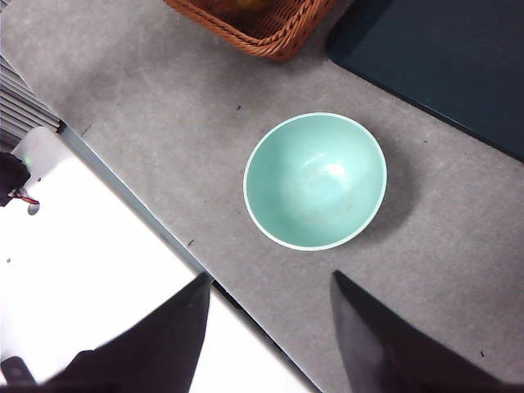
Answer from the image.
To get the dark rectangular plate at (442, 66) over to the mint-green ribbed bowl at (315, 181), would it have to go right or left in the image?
left

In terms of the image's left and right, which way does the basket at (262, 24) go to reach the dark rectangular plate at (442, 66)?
right

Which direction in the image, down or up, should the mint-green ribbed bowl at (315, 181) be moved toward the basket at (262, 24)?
up

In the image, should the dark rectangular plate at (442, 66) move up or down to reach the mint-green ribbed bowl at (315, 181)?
down

